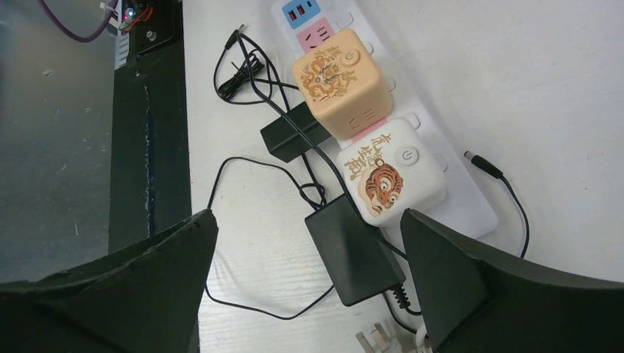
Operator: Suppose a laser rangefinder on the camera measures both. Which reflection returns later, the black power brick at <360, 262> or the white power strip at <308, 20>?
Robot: The white power strip.
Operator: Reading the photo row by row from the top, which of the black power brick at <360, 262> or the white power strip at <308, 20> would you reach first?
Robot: The white power strip.
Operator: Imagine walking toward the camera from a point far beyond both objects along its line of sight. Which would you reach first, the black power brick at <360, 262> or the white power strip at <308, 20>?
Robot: The white power strip.
